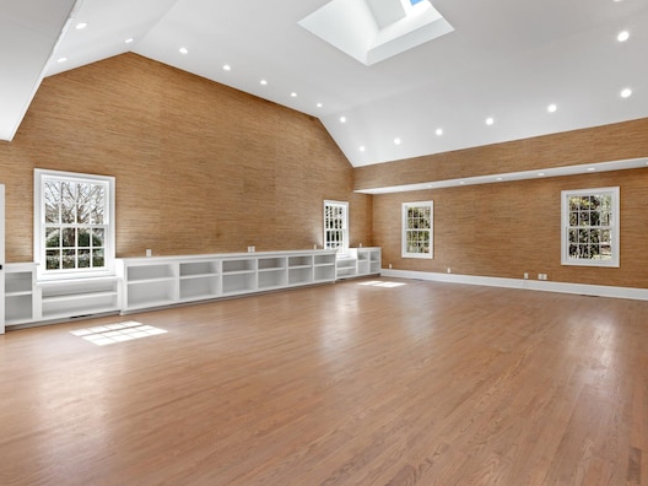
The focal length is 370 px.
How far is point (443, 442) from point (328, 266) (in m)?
7.46

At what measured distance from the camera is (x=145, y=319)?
5.71 m

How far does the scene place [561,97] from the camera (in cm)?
621

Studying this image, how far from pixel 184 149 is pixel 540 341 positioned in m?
6.60

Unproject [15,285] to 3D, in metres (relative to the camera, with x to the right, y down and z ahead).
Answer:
(-4.28, 0.58, 5.36)

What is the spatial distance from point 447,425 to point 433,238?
7922 millimetres

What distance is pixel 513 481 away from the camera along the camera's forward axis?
181 cm

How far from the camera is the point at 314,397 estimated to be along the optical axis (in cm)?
287

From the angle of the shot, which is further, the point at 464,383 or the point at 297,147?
the point at 297,147

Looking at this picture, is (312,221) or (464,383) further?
(312,221)

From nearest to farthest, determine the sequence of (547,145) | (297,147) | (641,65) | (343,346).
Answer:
(343,346)
(641,65)
(547,145)
(297,147)

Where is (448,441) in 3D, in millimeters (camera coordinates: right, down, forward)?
(761, 1204, 2203)

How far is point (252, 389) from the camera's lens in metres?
3.05

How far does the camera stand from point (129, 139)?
20.8 ft

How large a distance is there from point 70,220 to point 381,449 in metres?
5.88

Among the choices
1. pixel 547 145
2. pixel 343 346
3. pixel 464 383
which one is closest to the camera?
pixel 464 383

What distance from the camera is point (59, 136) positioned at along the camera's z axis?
5670mm

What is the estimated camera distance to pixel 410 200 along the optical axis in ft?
34.2

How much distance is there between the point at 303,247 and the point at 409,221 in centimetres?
336

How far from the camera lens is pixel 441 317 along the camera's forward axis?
5.52 m

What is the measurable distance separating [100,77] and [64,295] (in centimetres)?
345

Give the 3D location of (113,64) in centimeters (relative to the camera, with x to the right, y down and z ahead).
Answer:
(-343, -293, 614)

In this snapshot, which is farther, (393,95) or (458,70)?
(393,95)
